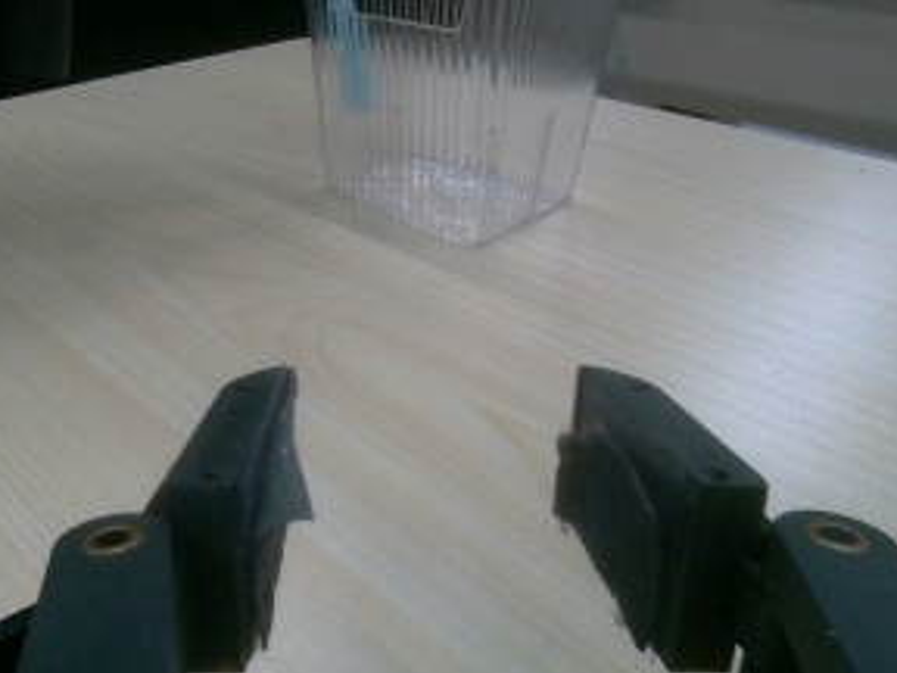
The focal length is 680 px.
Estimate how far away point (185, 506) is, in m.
0.071
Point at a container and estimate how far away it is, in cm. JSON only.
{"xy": [462, 110], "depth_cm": 26.0}
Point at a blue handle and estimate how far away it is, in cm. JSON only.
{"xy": [347, 54], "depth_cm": 28.6}
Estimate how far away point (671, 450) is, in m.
0.074
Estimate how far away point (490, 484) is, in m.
0.184
